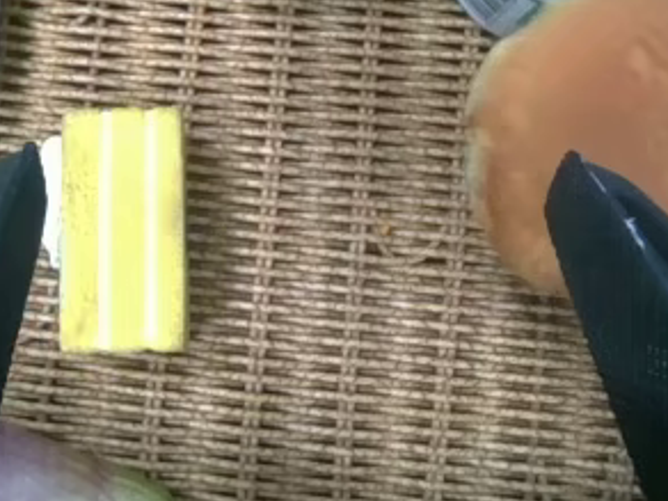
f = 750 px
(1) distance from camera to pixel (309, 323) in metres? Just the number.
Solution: 0.227
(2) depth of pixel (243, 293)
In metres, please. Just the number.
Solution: 0.224
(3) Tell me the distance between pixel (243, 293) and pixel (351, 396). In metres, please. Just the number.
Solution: 0.044
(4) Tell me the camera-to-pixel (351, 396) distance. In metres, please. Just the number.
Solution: 0.226
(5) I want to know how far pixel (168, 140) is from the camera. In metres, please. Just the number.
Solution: 0.190
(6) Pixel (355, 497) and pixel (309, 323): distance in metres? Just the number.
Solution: 0.052
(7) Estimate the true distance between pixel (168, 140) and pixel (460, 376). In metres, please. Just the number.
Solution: 0.112
